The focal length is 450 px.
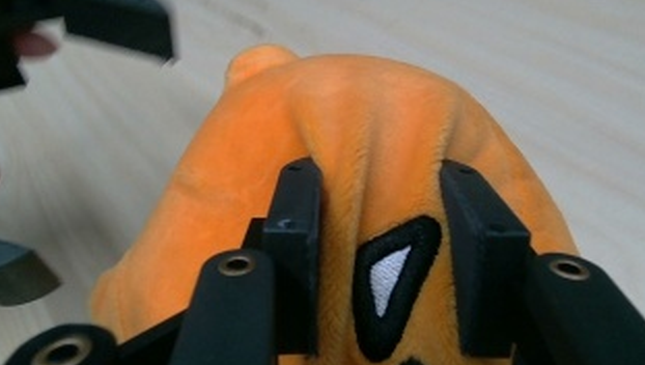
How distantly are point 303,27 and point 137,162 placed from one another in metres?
0.151

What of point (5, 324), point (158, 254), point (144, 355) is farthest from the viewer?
point (5, 324)

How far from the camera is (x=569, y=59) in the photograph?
0.263m

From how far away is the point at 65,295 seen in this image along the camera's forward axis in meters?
0.216

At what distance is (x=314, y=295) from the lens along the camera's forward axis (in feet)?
0.257

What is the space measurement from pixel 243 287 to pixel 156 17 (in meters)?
0.115

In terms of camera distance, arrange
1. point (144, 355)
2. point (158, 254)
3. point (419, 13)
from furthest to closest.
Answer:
point (419, 13) > point (158, 254) > point (144, 355)

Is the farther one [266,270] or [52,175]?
[52,175]

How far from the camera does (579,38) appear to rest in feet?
0.899

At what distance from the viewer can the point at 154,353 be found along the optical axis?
6.4cm

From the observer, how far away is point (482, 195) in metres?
0.084

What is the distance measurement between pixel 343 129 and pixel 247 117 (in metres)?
0.031

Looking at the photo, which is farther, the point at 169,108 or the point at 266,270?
the point at 169,108

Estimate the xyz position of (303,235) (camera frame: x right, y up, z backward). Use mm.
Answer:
(-3, -8, -73)

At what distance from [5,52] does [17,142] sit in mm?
168

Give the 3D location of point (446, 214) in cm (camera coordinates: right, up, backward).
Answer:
(2.5, -0.6, -9.2)

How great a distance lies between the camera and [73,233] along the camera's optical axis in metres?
0.238

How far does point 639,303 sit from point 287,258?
0.549 ft

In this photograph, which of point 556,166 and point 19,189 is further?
point 19,189

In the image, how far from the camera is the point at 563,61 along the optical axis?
26.3cm

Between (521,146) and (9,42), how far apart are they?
22.4 cm

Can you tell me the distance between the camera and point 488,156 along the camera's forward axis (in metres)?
0.118

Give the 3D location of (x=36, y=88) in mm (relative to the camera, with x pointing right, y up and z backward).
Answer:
(-208, 69, -326)
